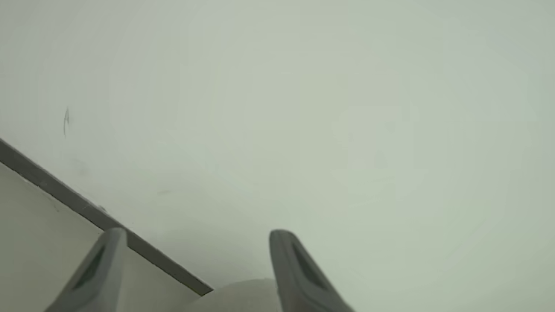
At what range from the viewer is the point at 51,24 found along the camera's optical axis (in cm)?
61.2

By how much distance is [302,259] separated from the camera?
0.292 feet

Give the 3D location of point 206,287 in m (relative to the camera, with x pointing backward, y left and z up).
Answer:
(-1.026, 0.206, -0.392)

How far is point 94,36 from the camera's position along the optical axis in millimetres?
641

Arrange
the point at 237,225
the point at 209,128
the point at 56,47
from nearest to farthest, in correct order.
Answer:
the point at 56,47
the point at 209,128
the point at 237,225

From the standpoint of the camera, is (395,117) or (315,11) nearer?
(315,11)

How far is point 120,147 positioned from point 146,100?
0.121 m

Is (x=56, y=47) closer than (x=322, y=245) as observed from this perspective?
Yes

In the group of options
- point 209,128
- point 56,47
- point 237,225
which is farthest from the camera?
point 237,225

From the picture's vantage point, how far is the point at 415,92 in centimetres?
83.5

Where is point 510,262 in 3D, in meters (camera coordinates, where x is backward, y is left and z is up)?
(-1.210, -0.713, -0.333)

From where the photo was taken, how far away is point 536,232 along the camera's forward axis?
1.152 m

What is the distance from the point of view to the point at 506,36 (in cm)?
80.8

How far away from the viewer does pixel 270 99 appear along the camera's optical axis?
0.781m

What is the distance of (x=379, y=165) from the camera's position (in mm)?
918

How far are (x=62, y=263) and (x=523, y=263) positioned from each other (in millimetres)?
1332

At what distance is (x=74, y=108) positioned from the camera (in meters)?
0.689

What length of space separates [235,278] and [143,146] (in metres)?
0.493

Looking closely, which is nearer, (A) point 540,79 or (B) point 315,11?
(B) point 315,11

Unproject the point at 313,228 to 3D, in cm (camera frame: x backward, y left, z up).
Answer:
(-98.5, -9.4, -19.6)

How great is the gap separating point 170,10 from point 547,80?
2.548 ft

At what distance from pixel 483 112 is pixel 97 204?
893 millimetres

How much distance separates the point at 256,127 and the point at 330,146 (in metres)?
0.177
